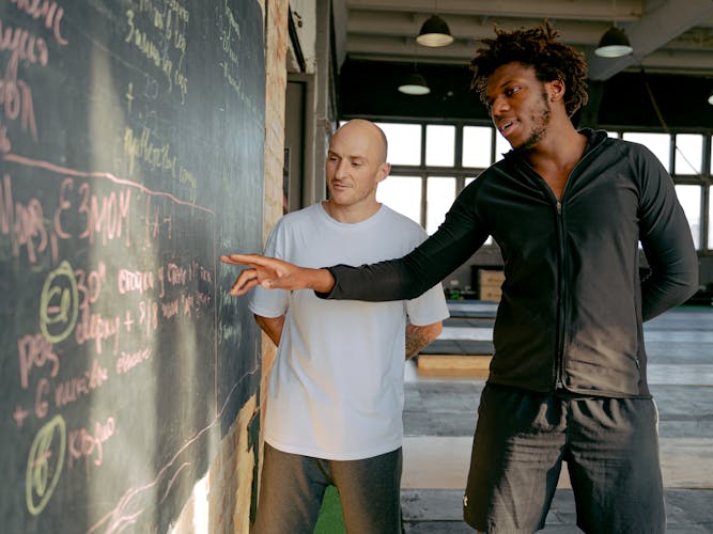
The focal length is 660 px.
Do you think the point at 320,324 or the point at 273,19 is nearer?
the point at 320,324

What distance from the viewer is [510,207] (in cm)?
158

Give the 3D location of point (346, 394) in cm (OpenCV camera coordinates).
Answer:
(-2, 32, 165)

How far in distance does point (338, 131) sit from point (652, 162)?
766 millimetres

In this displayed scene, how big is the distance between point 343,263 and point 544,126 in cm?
61

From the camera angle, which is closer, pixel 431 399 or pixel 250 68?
pixel 250 68

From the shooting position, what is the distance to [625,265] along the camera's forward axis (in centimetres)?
149

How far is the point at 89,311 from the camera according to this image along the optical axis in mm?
860

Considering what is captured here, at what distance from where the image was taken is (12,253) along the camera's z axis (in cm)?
67

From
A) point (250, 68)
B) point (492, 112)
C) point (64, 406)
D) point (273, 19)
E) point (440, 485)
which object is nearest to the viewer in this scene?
point (64, 406)

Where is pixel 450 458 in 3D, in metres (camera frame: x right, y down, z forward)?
(0.53, 1.09, 3.72)

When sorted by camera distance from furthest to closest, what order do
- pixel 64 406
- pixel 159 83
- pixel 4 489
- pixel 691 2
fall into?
pixel 691 2 > pixel 159 83 > pixel 64 406 > pixel 4 489

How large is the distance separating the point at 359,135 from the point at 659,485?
1.09m

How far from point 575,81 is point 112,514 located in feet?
4.67

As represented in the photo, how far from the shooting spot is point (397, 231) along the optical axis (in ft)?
5.80

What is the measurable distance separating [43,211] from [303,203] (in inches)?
189

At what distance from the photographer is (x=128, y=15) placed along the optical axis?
0.98 metres

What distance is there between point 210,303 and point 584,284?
0.86 meters

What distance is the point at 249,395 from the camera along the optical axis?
7.03ft

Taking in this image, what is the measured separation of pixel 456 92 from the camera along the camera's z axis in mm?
13041

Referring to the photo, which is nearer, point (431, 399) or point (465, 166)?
point (431, 399)

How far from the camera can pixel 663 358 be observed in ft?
23.0

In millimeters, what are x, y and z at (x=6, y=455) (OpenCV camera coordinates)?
(-354, 191, 670)
